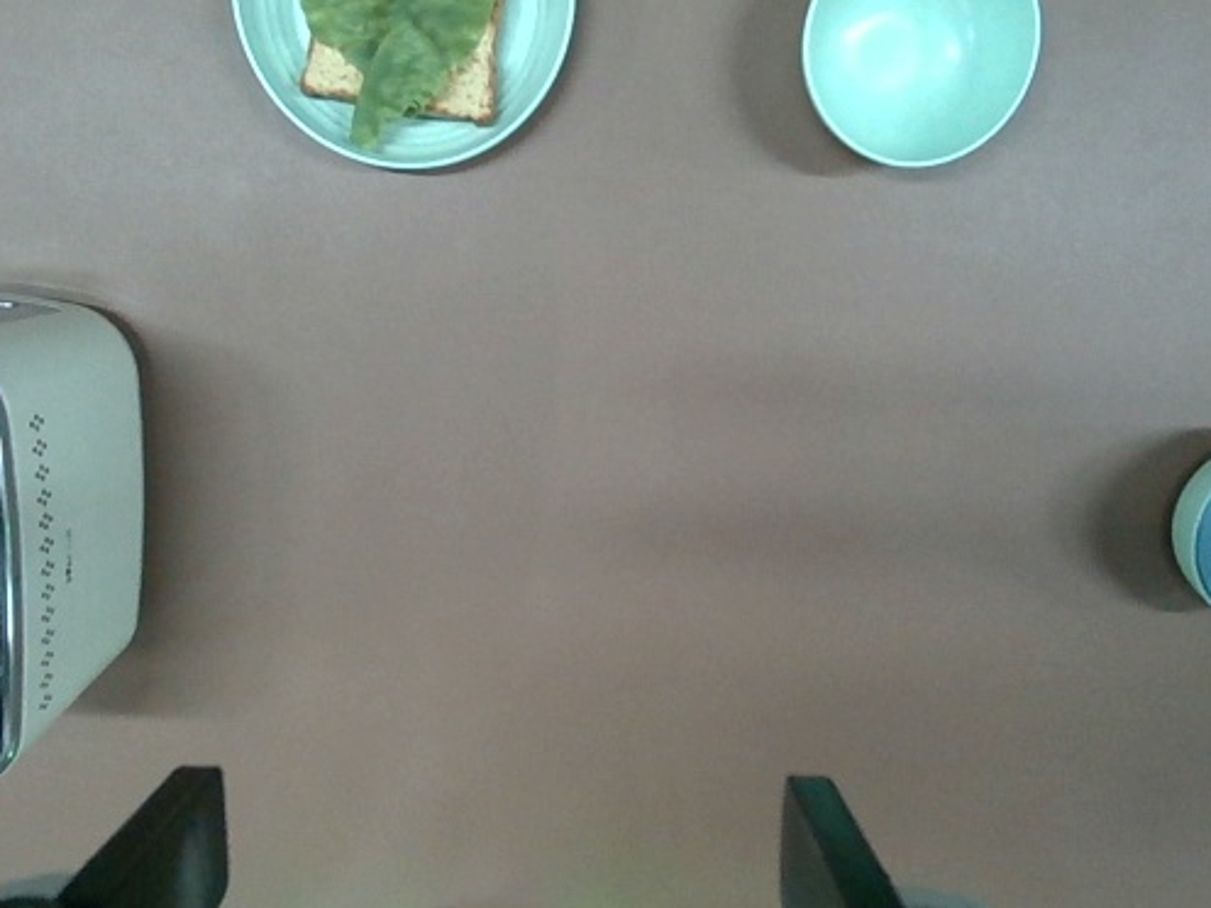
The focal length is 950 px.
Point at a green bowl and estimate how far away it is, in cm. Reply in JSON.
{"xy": [924, 18], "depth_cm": 56.4}
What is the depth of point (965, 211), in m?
0.61
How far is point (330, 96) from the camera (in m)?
0.56
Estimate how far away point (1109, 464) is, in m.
0.65
